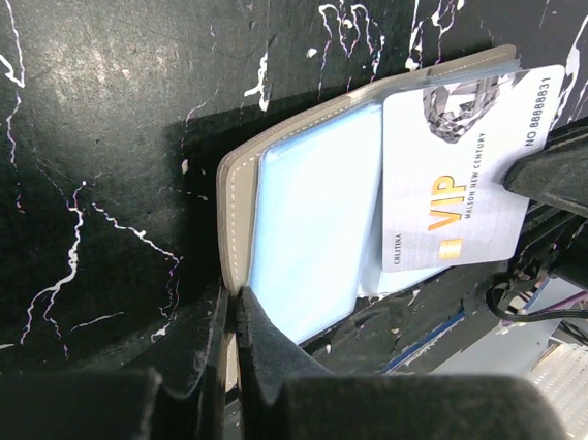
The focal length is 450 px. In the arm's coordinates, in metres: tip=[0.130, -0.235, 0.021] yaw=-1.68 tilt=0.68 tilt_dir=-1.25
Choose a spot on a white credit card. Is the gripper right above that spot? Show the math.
White credit card: pixel (462, 127)
Going straight down, the gripper lands at: (216, 278)
Error right in the image ≈ 0.083 m
Error up in the image ≈ 0.045 m
Image right, in the arm's axes = (cos(yaw), sin(yaw)) = (cos(-1.68), sin(-1.68)) = (-0.109, -0.994)
Image up, in the arm's axes = (-sin(yaw), cos(yaw)) = (0.994, -0.109)
Move = error right * image right + error up * image up = 0.083 * (-0.109, -0.994) + 0.045 * (0.994, -0.109) = (0.036, -0.087) m
Goal = tip + move = (0.130, -0.235) + (0.036, -0.087) = (0.166, -0.322) m
Length of the move = sqrt(0.036^2 + (-0.087)^2) = 0.094 m
Lined up (within 0.02 m)? 0.094 >= 0.02, so no
